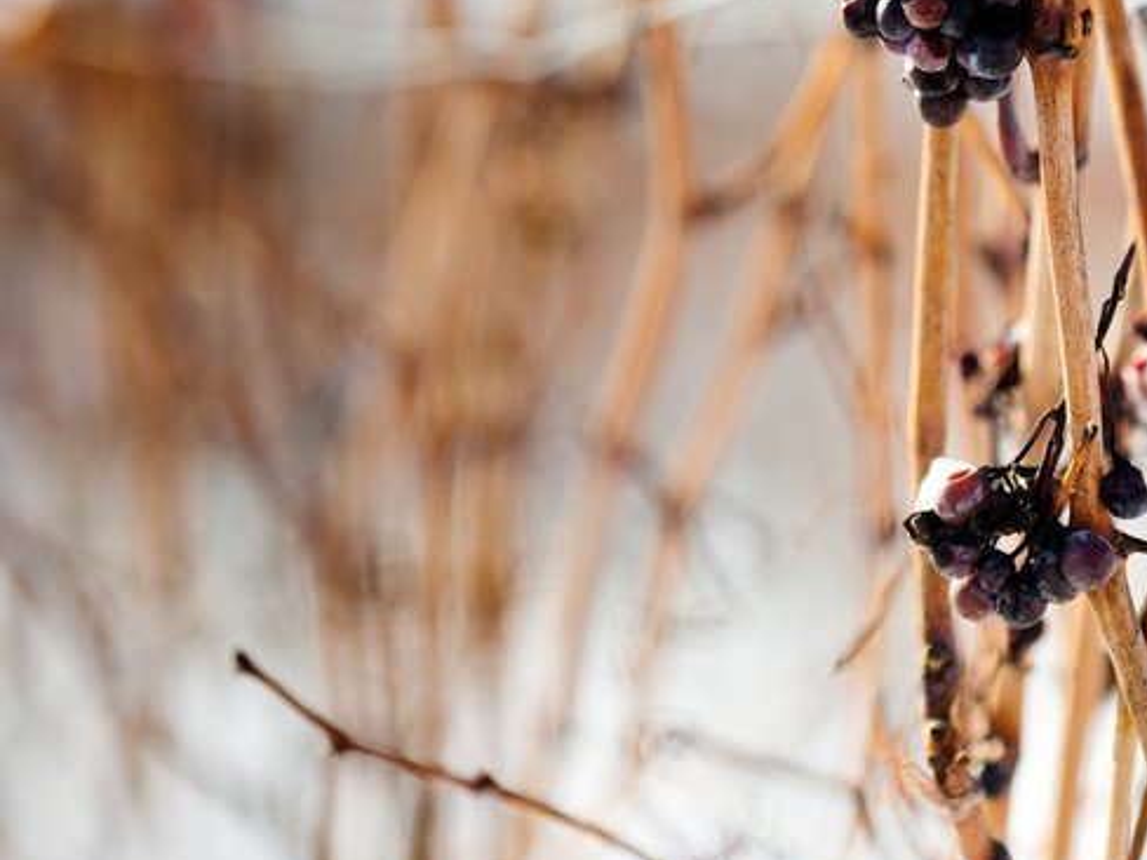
Input: Am I right that pixel 936,57 is closer to the camera than pixel 990,400, or not? True or false?
Output: true
Input: What's the spatial distance between the bunch of frozen grapes @ 1028,546 and pixel 990,400? No need to be exact. Say it as you would aloud.
Output: ten centimetres
Input: how about the bunch of frozen grapes @ 1028,546, is it farther than 100 centimetres from the camera
True or false?
Output: false
